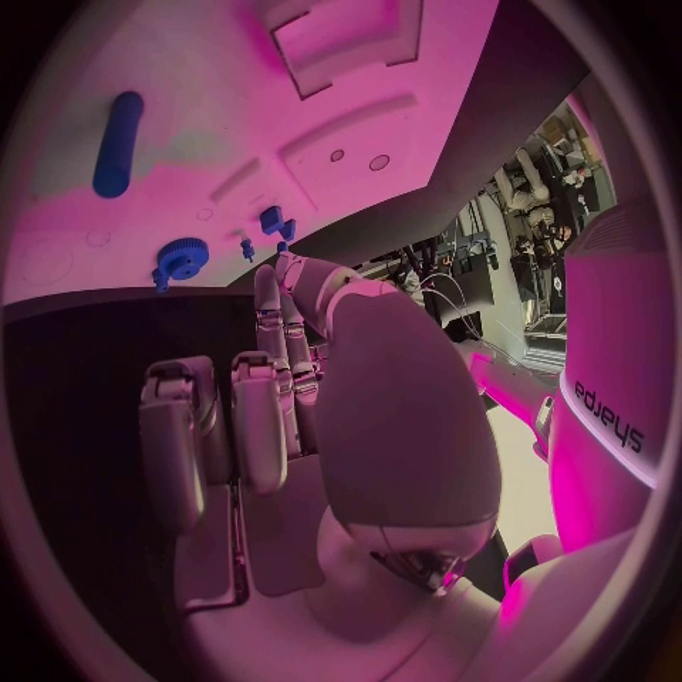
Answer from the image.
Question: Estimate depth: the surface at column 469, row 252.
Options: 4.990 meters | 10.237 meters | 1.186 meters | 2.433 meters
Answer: 1.186 meters

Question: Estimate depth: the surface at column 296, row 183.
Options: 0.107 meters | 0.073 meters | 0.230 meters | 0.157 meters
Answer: 0.157 meters

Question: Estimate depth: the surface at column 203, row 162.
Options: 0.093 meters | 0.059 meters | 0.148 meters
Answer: 0.093 meters

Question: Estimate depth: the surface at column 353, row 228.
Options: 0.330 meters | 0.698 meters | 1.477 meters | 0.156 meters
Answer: 0.330 meters

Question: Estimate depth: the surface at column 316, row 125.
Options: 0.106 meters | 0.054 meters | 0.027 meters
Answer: 0.106 meters

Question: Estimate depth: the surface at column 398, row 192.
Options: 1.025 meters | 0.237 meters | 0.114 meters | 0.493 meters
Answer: 0.237 meters

